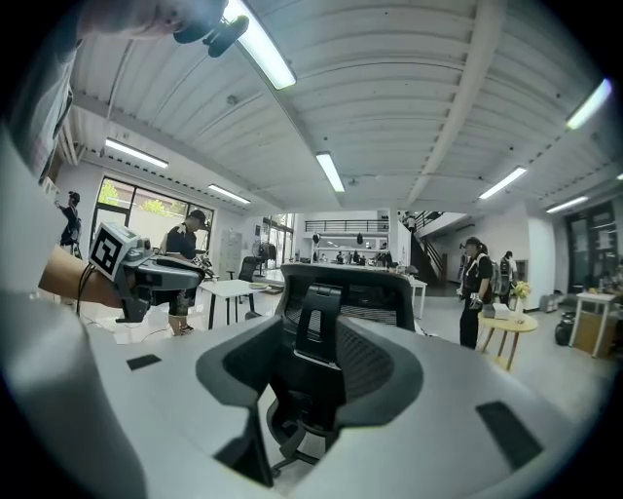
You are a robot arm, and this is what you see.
How far does the spot at pixel (235, 226) lie from the point of view of this shot, in feet? Round it. Number only.
16
please estimate depth for the spot at pixel (398, 142)
Answer in feet. Round it. Number only.
6
Quick one: depth of the spot at pixel (271, 162), in feet? Round it. Number only.
8
Do you think the spot at pixel (401, 139) or the spot at pixel (301, 194) is closer to the camera?
spot at pixel (401, 139)
